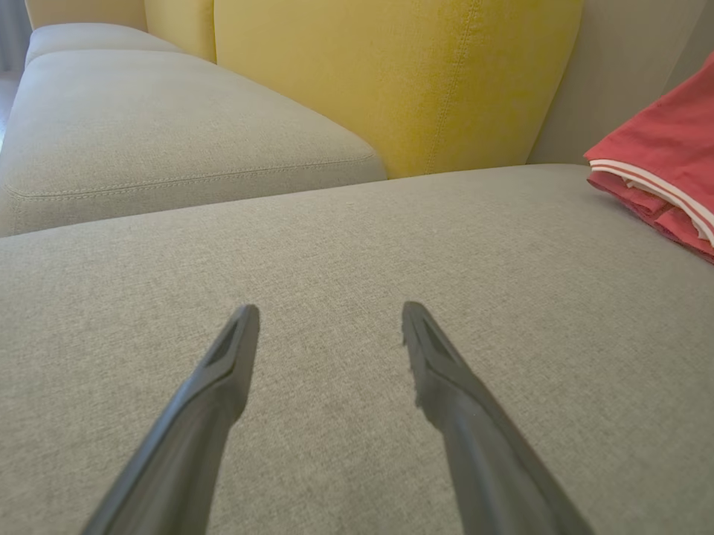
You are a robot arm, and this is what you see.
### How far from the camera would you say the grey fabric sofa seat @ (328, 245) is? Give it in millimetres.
258

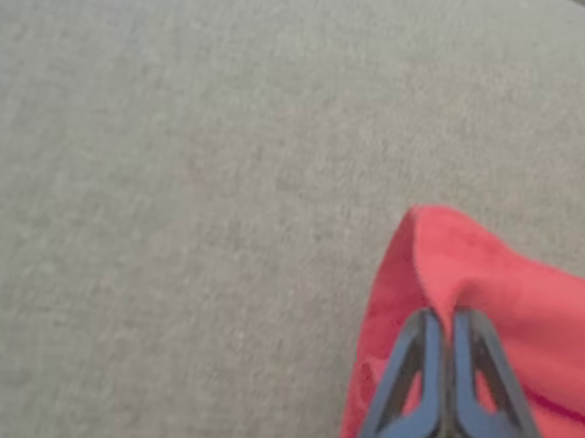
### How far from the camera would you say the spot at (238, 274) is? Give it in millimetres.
168

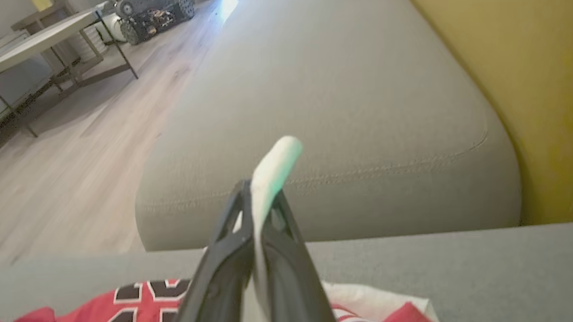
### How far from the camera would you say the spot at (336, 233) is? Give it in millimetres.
444

